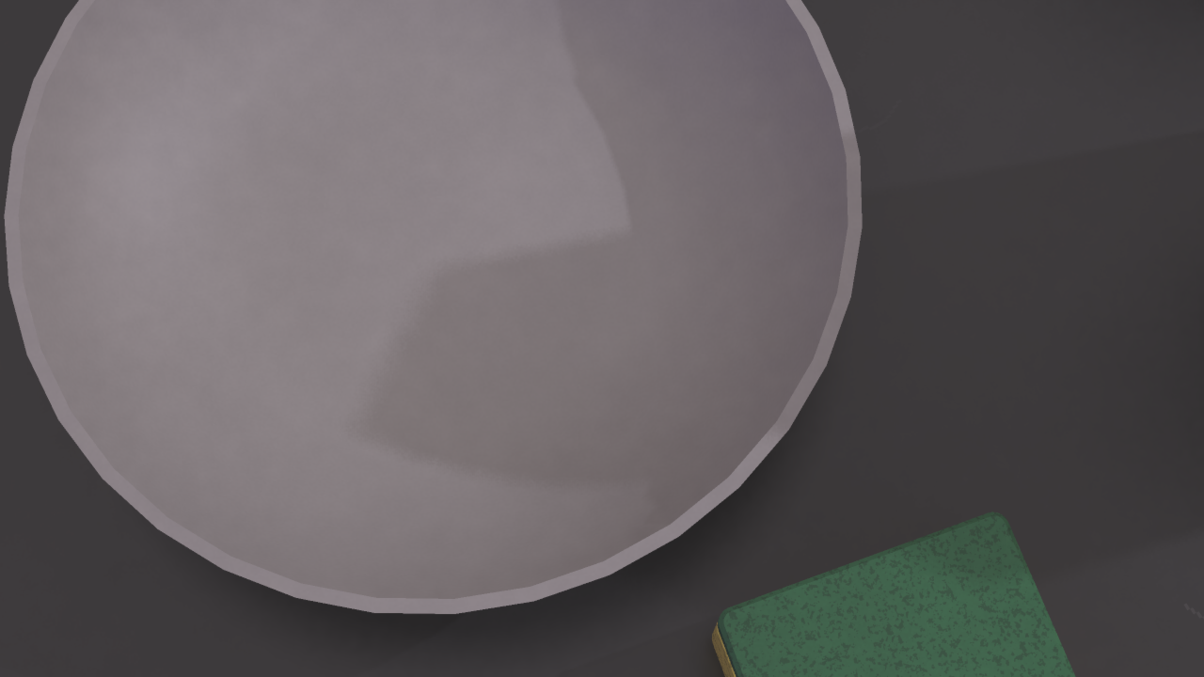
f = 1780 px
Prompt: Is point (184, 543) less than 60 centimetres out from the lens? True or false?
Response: True

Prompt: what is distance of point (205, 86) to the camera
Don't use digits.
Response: Forty-one centimetres

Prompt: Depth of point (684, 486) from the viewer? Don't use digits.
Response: Thirty-seven centimetres

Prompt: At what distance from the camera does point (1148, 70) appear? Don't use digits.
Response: Forty-three centimetres

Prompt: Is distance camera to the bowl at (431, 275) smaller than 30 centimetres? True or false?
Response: False

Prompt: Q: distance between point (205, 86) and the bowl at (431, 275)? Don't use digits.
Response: Seven centimetres

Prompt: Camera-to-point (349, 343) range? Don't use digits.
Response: Forty-one centimetres

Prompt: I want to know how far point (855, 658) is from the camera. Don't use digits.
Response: Thirty-six centimetres

